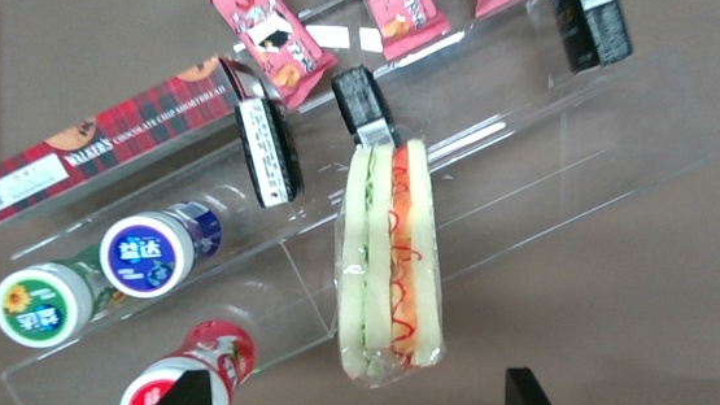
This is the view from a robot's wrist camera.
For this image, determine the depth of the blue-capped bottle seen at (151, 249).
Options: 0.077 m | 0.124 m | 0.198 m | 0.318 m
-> 0.318 m
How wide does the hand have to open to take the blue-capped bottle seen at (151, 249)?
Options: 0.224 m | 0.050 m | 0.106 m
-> 0.050 m
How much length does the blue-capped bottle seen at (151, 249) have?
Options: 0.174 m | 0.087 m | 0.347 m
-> 0.087 m
